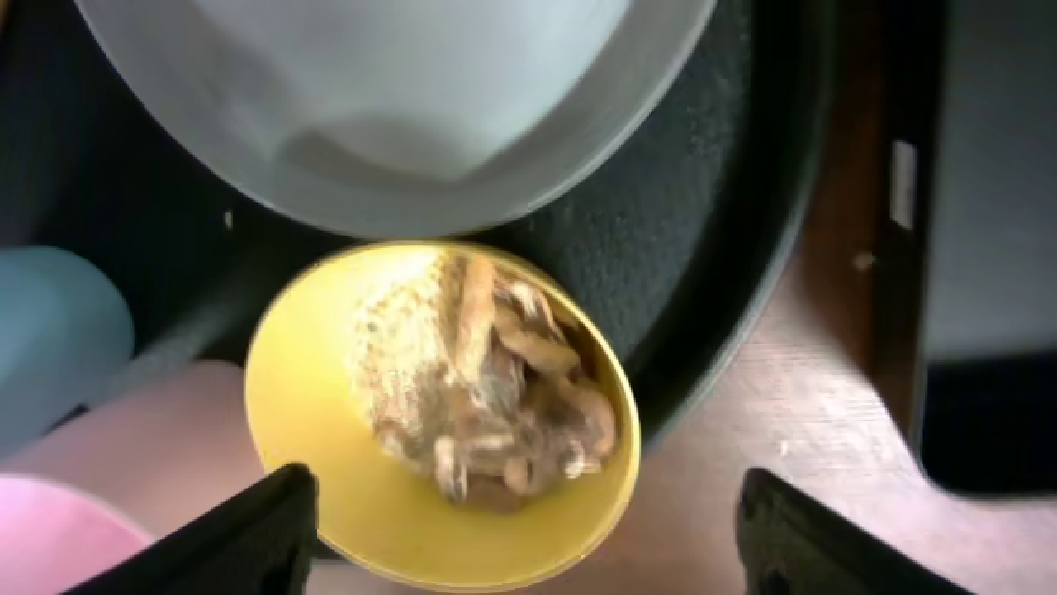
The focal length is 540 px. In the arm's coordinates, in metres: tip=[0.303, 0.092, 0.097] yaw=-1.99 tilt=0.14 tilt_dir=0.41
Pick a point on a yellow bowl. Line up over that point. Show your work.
Yellow bowl: at (438, 546)
Where the gripper would land: (552, 322)
Error right in the picture: about -0.035 m
Error up in the picture: about -0.070 m
Picture right, in the arm's axes = (cos(yaw), sin(yaw)) = (cos(-1.99), sin(-1.99)) = (-0.407, -0.913)
Picture up, in the arm's axes = (-sin(yaw), cos(yaw)) = (0.913, -0.407)
Move = error right * picture right + error up * picture up = -0.035 * (-0.407, -0.913) + (-0.070) * (0.913, -0.407) = (-0.050, 0.060) m
Target = tip + move = (0.303, 0.092) + (-0.050, 0.060) = (0.253, 0.152) m
Length of the move = sqrt((-0.050)^2 + 0.060^2) = 0.078 m
Lined up before the move (within 0.02 m)? 0.078 >= 0.02, so no
